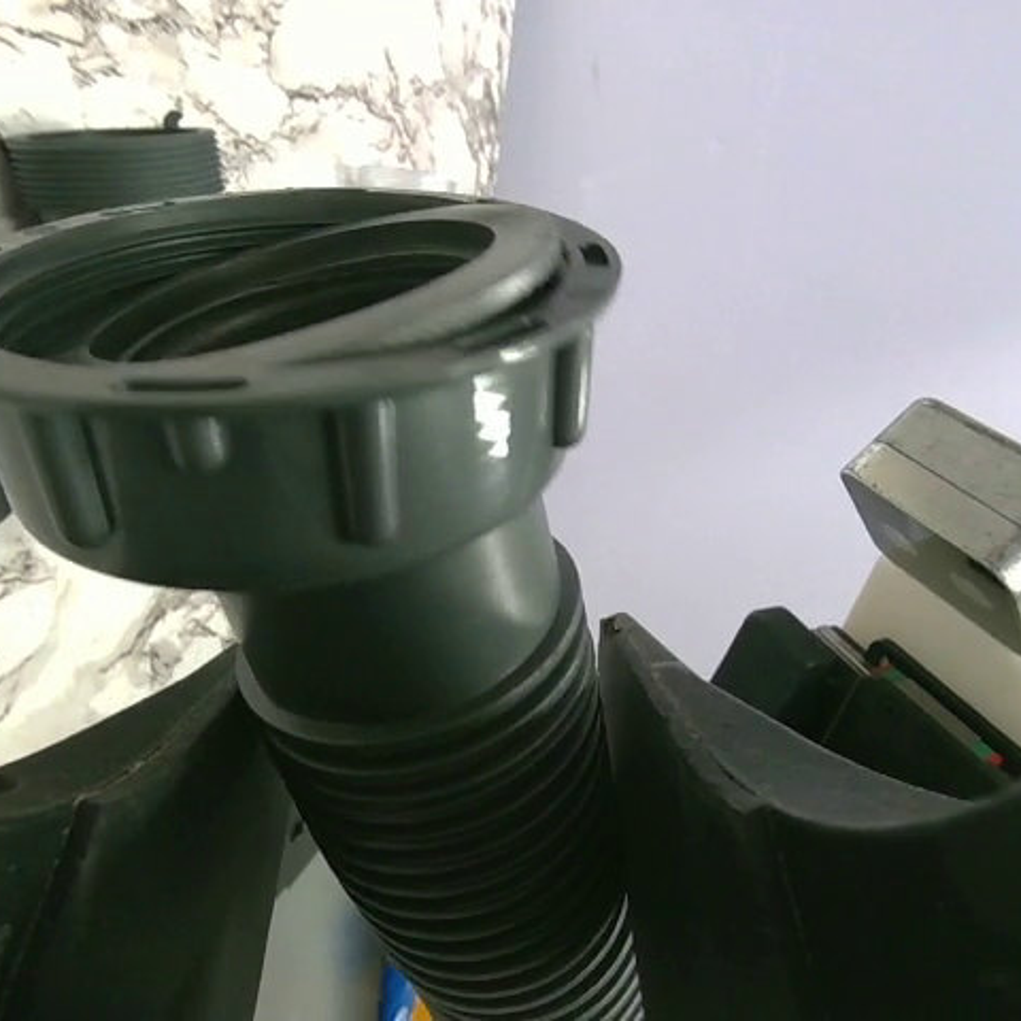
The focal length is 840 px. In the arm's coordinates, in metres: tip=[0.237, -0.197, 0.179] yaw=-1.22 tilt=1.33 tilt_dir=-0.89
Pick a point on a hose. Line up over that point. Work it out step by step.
Hose: pixel (439, 830)
Spot straight below the gripper: left of the picture
Error right in the picture ≈ -0.050 m (measured parallel to the ground, though from here the point appears right of the landing spot)
Error up in the picture ≈ 0.009 m
Picture right, in the arm's axes = (cos(yaw), sin(yaw)) = (cos(-1.22), sin(-1.22)) = (0.344, -0.939)
Picture up, in the arm's axes = (-sin(yaw), cos(yaw)) = (0.939, 0.344)
Move = error right × picture right + error up × picture up = -0.050 × (0.344, -0.939) + 0.009 × (0.939, 0.344) = (-0.009, 0.050) m
Target = tip + move = (0.237, -0.197) + (-0.009, 0.050) = (0.228, -0.147) m
Length of the move = √((-0.009)² + 0.050²) = 0.051 m
Lined up before the move (within 0.02 m)? 0.051 ≥ 0.02, so no
